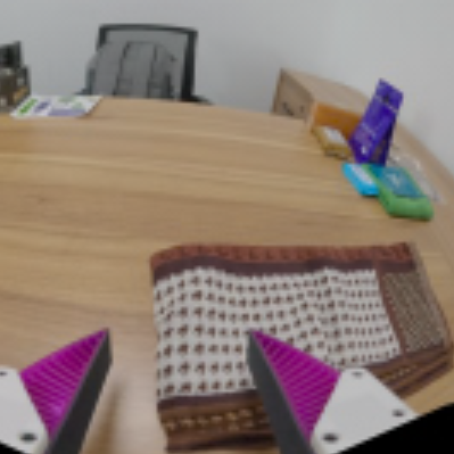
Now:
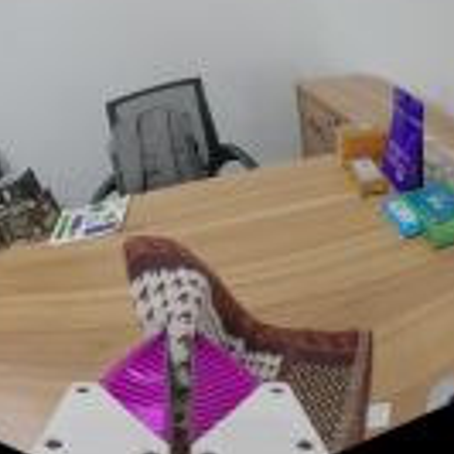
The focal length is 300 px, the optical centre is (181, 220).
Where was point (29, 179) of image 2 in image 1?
[14, 49]
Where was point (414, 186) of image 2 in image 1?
[376, 162]
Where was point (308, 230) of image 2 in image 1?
[271, 160]
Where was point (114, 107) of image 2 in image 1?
[106, 31]
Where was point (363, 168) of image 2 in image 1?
[331, 134]
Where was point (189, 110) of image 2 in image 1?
[176, 55]
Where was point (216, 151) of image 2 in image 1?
[188, 99]
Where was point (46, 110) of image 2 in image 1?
[37, 21]
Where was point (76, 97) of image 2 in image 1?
[71, 17]
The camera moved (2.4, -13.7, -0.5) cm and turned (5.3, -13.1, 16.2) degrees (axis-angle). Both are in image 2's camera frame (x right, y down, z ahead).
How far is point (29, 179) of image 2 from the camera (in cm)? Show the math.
Match in image 1: (14, 49)
Lens distortion: too large to triangulate
Estimated depth ≈ 63.2 cm
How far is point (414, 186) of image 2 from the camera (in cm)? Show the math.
Match in image 1: (376, 162)
Lens distortion: too large to triangulate
Estimated depth ≈ 45.1 cm
